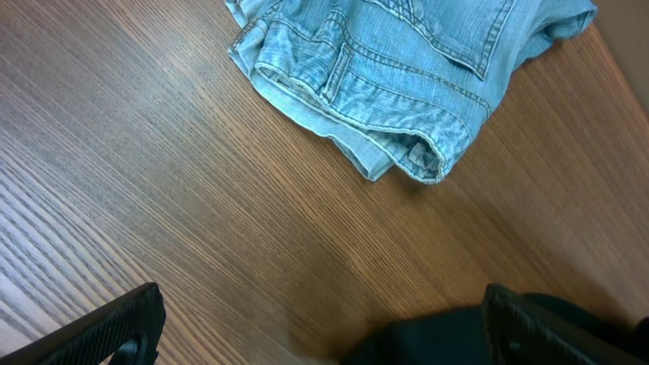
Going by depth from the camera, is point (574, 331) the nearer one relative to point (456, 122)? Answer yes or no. yes
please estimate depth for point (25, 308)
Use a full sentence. The photo places point (25, 308) at a depth of 9.6 inches.
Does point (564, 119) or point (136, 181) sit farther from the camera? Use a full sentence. Of the two, point (564, 119) and point (136, 181), the farther is point (564, 119).
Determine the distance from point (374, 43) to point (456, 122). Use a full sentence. Taking depth into account, point (374, 43) and point (456, 122) are 3.7 inches apart.
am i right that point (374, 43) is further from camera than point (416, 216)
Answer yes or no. no
